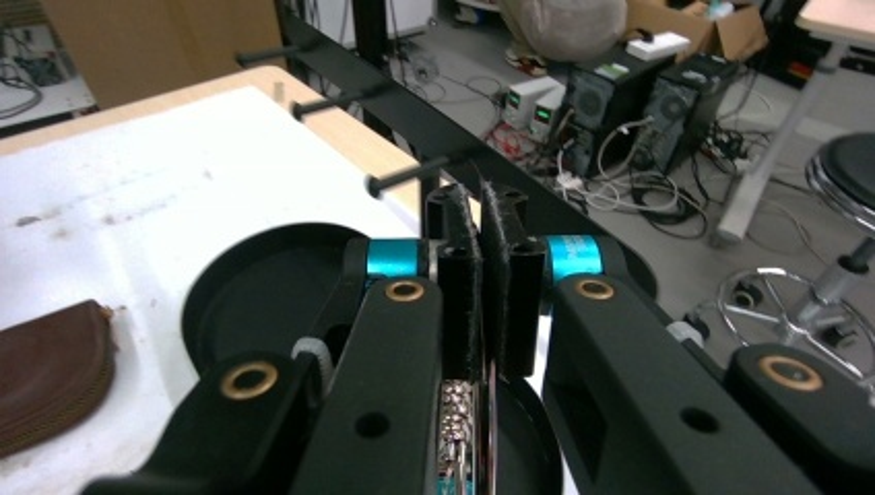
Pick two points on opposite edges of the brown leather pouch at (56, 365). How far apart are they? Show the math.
Physical span ≈ 8.2 cm
Edge pixels: (56, 312), (56, 434)
Span in pixels = 434 − 312 = 122 px
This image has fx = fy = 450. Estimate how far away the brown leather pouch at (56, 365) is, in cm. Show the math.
Depth = focal length × physical span ÷ span in pixels = 450 × 8.2 ÷ 122 = 30.2 cm
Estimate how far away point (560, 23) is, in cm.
176.7
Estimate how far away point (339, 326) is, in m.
0.080
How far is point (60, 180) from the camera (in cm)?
45.8
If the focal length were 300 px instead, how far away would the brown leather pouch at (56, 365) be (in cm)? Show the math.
Depth = focal length × physical span ÷ span in pixels = 300 × 8.2 ÷ 122 = 20.2 cm
